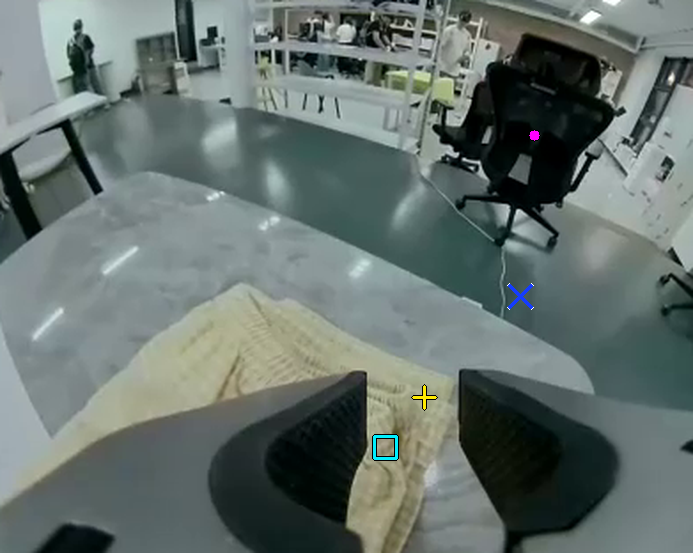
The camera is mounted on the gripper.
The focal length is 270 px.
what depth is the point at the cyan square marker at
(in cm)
15.3 centimetres
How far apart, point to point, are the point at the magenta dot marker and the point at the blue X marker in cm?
76.5 centimetres
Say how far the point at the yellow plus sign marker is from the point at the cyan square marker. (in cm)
4.2 centimetres
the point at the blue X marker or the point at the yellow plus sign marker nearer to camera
The point at the yellow plus sign marker
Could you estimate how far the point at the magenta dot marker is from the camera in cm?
83.4 centimetres
